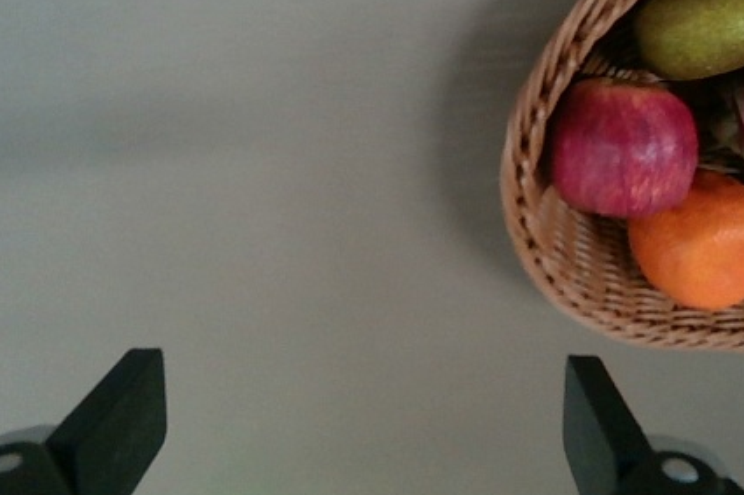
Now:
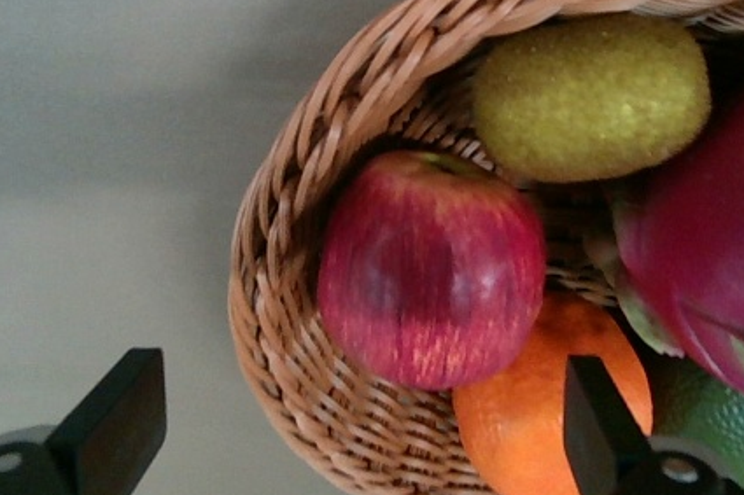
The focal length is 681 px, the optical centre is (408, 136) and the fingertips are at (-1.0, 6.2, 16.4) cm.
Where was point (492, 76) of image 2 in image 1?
[654, 17]
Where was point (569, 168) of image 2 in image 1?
[709, 65]
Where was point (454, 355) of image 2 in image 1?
[656, 188]
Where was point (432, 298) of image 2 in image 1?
[640, 152]
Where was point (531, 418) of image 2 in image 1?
[699, 238]
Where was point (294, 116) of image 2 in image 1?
[544, 54]
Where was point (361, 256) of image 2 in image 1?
[590, 135]
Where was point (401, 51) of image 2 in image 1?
[607, 7]
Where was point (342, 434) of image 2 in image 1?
[568, 276]
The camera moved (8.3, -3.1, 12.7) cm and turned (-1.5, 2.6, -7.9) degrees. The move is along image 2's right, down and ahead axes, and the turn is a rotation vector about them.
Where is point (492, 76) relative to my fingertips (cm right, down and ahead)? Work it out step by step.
Match in image 1: (654, 17)
Lens distortion: small
Without the rotation = (654, 17) rotated by (1.5, -2.6, 7.9) degrees = (636, 33)
Parallax in x = 636 - 492 = 144 px
Pixels from centre = 636 - 408 = 228 px
Depth = (focal length * move right - pixels from centre * move ahead) / parallax = (681 * 8.3 - 228 * 12.7) / 144 = (5652.3 - 2895.6) / 144 = 2756.7 / 144 = 19.1 cm
Right of the camera = (x - centre x) * depth / focal length = (492 - 408) * 19.1 / 681 = 2.4 cm
Down from the camera = (y - centre y) * depth / focal length = (76 - 136) * 19.1 / 681 = -1.7 cm
From the fingertips = (right, down, depth) - fingertips = (2.4, -1.7, 19.1) - (-1.0, 6.2, 16.4) = (3.4, -7.9, 2.7) cm
If I closed now, would that point be between the fingertips? no
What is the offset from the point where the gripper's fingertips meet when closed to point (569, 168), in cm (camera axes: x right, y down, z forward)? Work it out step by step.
Match in image 1: (709, 65)
Lens distortion: small
Without the rotation = (709, 65) rotated by (1.5, -2.6, 7.9) degrees = (681, 88)
Parallax in x = 681 - 569 = 112 px
Pixels from centre = 681 - 408 = 273 px
Depth = (focal length * move right - pixels from centre * move ahead) / parallax = (681 * 8.3 - 273 * 12.7) / 112 = (5652.3 - 3467.1) / 112 = 2185.2 / 112 = 19.5 cm
Right of the camera = (x - centre x) * depth / focal length = (569 - 408) * 19.5 / 681 = 4.6 cm
Down from the camera = (y - centre y) * depth / focal length = (168 - 136) * 19.5 / 681 = 0.9 cm
From the fingertips = (right, down, depth) - fingertips = (4.6, 0.9, 19.5) - (-1.0, 6.2, 16.4) = (5.6, -5.3, 3.1) cm
If I closed now, would that point be between the fingertips? no
